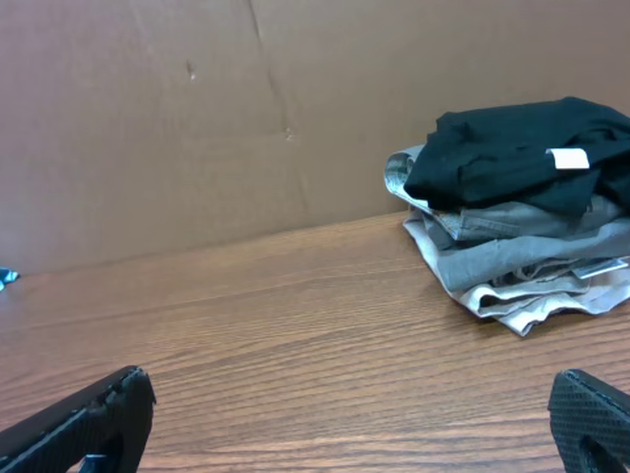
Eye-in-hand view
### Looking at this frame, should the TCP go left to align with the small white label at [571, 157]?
no

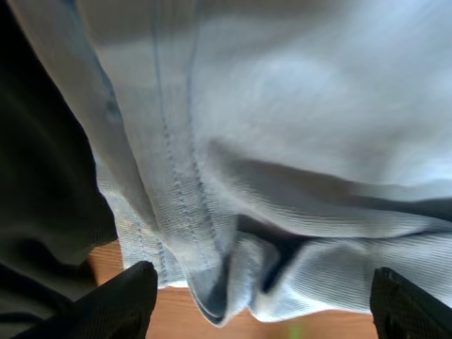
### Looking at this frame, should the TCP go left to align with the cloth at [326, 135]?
no

